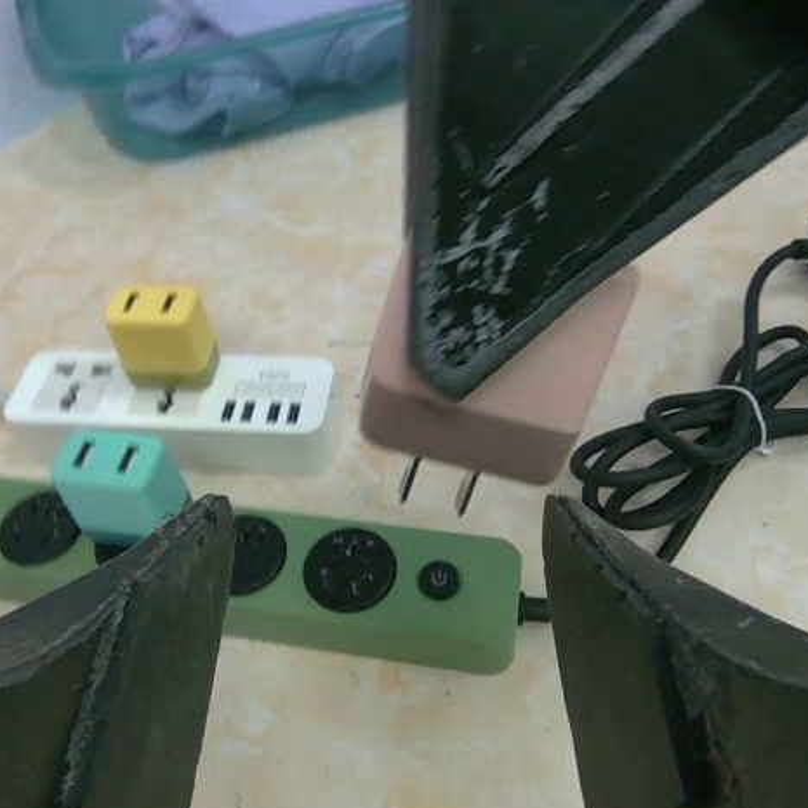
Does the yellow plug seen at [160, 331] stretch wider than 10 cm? No
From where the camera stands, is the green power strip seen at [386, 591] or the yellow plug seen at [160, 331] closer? The green power strip is closer.
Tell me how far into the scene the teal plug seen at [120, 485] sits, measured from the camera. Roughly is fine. Close to 27 cm.
